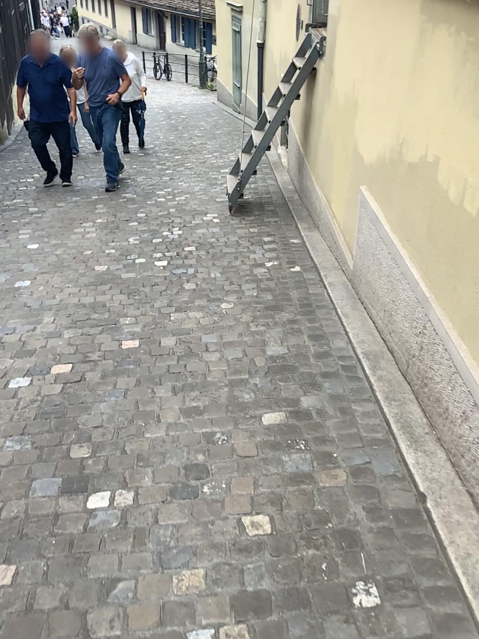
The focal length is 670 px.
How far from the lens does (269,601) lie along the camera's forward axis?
181cm

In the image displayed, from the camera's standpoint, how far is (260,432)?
2582 millimetres

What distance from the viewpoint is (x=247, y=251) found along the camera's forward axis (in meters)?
4.75

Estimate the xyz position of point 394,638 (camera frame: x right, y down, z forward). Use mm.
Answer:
(388, 799, 1683)

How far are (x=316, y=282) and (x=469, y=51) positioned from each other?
7.03 ft

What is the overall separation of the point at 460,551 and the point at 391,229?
4.97 ft

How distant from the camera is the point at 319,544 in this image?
2005 mm

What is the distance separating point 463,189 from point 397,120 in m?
0.88

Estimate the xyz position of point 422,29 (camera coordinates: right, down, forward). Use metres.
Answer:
(0.69, -1.09, 2.52)

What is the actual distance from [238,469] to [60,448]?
70 centimetres

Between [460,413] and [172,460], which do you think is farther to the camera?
[172,460]

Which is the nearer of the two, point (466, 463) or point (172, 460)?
point (466, 463)

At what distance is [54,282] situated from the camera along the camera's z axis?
168 inches

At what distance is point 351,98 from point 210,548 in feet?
9.37

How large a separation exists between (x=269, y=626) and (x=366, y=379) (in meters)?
1.37

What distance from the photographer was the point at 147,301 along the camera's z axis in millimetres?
3890

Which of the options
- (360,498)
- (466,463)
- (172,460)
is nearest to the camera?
(466,463)

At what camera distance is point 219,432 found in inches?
102

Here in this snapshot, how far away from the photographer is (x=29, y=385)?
2998 mm

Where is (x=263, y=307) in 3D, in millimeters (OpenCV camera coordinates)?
(135, -67, 3745)

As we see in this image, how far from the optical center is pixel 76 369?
3125 millimetres

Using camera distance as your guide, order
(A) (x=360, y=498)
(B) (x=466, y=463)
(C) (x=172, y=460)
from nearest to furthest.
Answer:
(B) (x=466, y=463) < (A) (x=360, y=498) < (C) (x=172, y=460)
